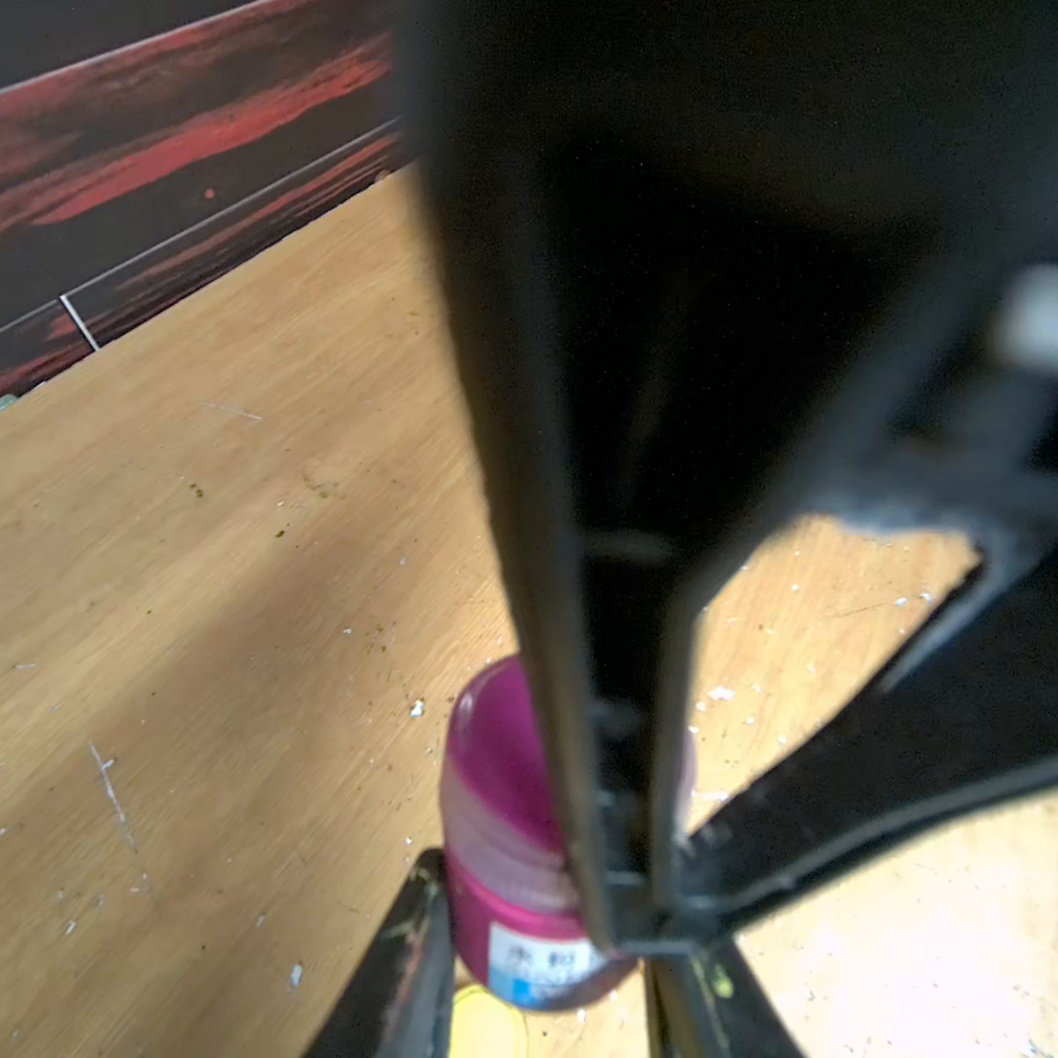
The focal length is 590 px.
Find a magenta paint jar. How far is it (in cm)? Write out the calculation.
Position in the image: (521, 942)
Edge pixels: (452, 712), (566, 1007)
Size in pixels = sqrt((566 - 452)**2 + (1007 - 712)**2) = 316 px
True size ~ 4.1 cm
Depth = focal length * true size / size in pixels = 590 * 4.1 / 316 = 7.7 cm
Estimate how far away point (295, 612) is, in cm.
30.8
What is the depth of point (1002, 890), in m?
0.231
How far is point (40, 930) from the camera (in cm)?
22.9
